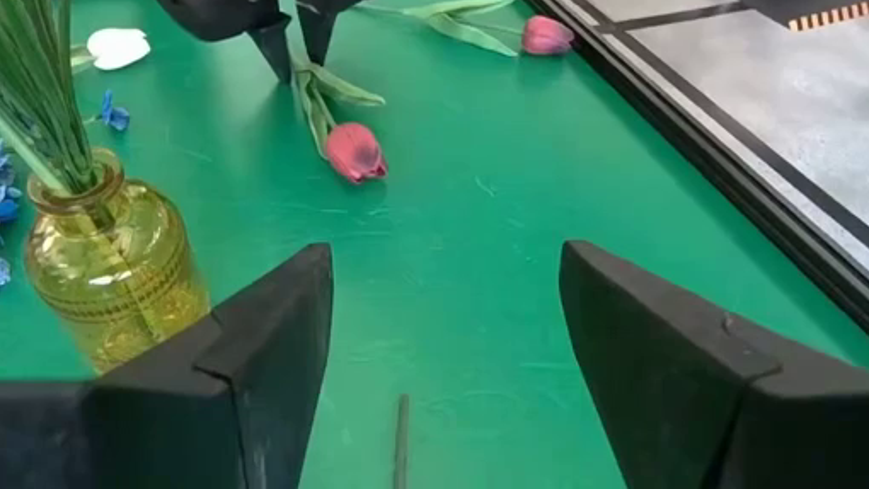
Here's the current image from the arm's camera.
[request] Would a depth camera at this viewpoint give the pink bud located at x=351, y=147 a greater depth reading than the yellow vase?
[reply] yes
[request] In a y-up frame laid over the photo, is the y component of the offset vector from the pink bud toward the yellow vase negative or positive?
[reply] negative
[request] In a left-right mirrored copy of the photo, which side of the pink bud is the yellow vase on, left or right?
[reply] right
[request] For someone standing across from the camera and looking straight back at it, is the pink bud to the left or right of the yellow vase?
[reply] left
[request] To make the yellow vase as far from the camera as the pink bud, which way would the yellow vase need to move, toward the camera or away from the camera?
[reply] away from the camera
